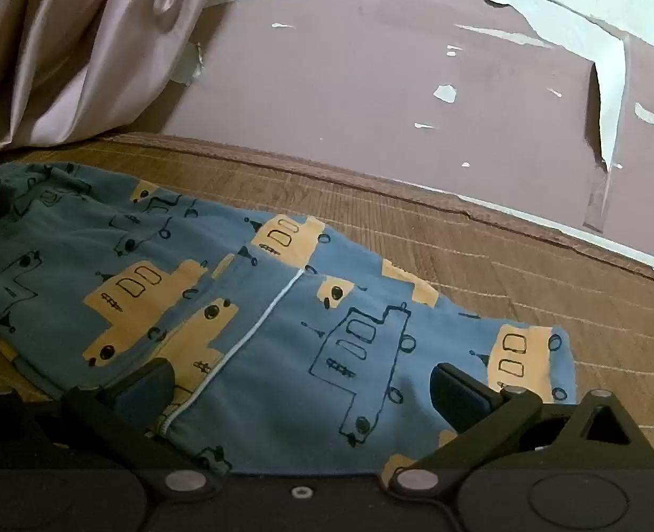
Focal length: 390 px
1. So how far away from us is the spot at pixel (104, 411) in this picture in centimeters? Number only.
7.4
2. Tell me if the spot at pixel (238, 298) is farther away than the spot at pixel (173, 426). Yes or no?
Yes.
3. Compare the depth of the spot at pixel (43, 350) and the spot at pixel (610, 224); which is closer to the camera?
spot at pixel (43, 350)
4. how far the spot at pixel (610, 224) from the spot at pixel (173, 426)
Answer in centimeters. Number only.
64.0
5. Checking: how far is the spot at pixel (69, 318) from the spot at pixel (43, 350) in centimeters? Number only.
2.5
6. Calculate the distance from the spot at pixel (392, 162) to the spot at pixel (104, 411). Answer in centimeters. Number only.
46.9
